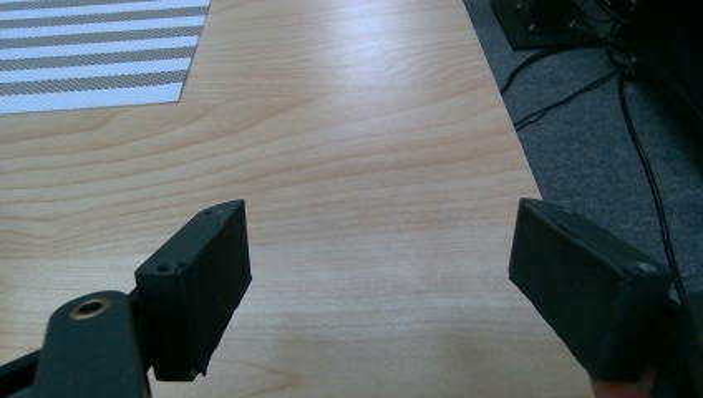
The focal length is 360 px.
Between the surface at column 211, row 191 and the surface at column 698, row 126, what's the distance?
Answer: 131.0 centimeters
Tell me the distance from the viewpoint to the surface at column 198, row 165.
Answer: 16.8 centimeters
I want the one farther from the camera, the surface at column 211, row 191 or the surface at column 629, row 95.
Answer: the surface at column 629, row 95
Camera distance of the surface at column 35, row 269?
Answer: 14.4 centimeters
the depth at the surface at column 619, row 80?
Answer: 113.5 centimeters
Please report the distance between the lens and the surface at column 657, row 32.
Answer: 107.3 centimeters
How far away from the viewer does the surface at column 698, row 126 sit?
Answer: 97.5 centimeters
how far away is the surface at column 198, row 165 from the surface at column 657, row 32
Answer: 142.4 centimeters
